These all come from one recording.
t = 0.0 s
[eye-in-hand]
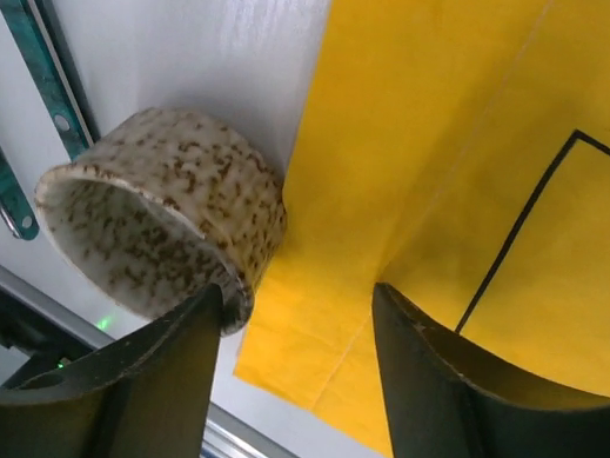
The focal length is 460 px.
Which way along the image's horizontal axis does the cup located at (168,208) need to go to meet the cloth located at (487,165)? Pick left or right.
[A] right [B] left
A
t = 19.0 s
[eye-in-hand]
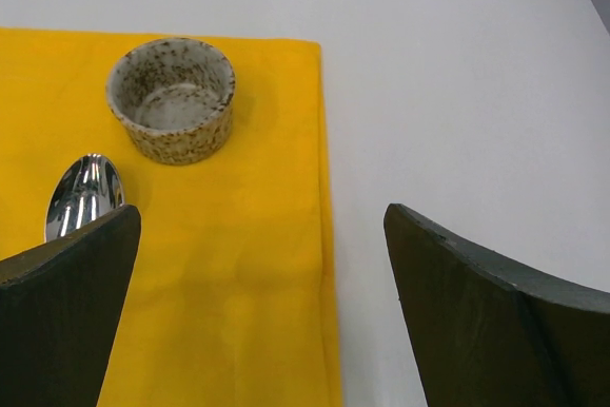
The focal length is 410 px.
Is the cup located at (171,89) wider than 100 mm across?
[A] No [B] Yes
A
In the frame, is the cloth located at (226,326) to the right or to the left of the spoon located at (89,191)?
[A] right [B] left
A
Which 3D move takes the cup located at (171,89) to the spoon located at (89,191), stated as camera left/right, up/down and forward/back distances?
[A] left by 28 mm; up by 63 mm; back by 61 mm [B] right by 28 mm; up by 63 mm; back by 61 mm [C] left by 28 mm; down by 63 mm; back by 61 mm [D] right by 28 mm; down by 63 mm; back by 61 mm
C
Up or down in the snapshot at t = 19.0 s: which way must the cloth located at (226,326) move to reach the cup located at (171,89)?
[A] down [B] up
B
